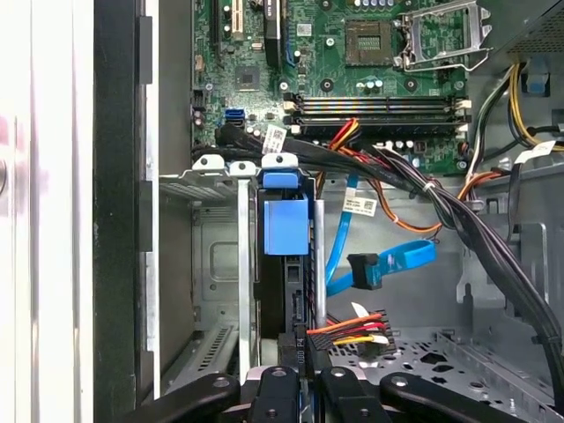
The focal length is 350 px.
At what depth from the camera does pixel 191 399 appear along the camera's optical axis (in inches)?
3.95

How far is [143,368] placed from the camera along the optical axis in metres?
0.154

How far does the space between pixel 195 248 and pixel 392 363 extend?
0.192 m

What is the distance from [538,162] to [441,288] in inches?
5.63

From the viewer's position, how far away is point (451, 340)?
0.991ft

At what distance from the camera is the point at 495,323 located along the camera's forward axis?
278 millimetres

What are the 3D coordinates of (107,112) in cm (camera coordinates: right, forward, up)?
(-7.6, 15.2, 4.5)

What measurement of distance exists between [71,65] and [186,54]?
130 mm

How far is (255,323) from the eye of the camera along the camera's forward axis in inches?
6.72

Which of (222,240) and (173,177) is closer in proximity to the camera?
(173,177)

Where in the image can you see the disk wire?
[345, 330]

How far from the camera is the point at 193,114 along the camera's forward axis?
30.1 centimetres

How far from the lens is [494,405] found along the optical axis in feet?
0.654

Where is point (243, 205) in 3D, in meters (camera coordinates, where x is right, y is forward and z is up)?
(-0.018, 0.170, 0.005)

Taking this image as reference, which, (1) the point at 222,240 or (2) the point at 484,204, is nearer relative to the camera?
(2) the point at 484,204

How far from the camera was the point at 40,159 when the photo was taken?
12.99 inches

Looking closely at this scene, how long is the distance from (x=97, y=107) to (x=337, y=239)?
0.593ft

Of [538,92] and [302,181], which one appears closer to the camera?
[302,181]
